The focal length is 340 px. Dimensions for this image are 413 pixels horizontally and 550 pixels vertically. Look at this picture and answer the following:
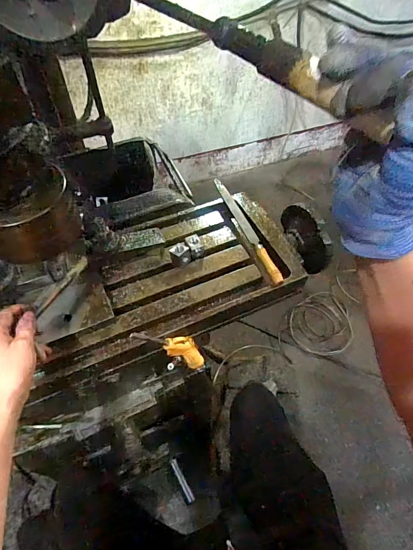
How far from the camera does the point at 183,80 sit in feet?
5.176

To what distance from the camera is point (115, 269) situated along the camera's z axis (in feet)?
1.913

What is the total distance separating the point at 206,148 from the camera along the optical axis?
6.274 ft

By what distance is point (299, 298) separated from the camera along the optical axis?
1.526m

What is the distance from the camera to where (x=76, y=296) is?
526 mm

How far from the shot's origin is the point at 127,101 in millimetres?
1545

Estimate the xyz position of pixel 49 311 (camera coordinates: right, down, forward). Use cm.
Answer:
(-23.9, 5.6, 51.6)

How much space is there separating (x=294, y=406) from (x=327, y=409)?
19.4 cm

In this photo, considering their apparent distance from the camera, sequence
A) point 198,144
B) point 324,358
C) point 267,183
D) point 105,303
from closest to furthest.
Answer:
1. point 105,303
2. point 324,358
3. point 198,144
4. point 267,183

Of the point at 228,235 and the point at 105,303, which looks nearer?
the point at 105,303

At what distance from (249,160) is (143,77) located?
0.846 m

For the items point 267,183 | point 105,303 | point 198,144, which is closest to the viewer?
point 105,303

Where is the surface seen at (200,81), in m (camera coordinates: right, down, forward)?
(-0.028, -0.921, 1.614)

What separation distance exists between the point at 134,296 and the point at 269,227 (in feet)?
0.955

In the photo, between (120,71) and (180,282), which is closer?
(180,282)

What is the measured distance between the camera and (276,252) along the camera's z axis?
61.8 cm

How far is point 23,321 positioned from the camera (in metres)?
0.420

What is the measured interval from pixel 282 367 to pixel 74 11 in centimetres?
122.9

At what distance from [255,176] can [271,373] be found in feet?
4.586

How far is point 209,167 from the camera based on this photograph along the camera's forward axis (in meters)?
2.018

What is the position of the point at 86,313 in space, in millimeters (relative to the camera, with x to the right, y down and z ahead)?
(-184, 58, 519)

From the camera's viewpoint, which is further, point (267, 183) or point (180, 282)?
point (267, 183)

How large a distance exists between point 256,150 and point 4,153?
6.306ft
